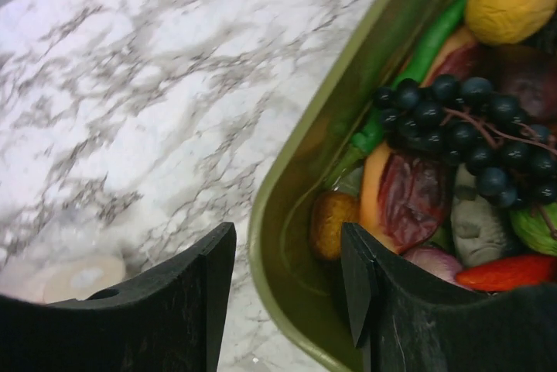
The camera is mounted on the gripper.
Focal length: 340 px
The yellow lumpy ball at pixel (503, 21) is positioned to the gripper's right.
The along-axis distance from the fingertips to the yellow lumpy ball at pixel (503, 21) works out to 0.168 m.
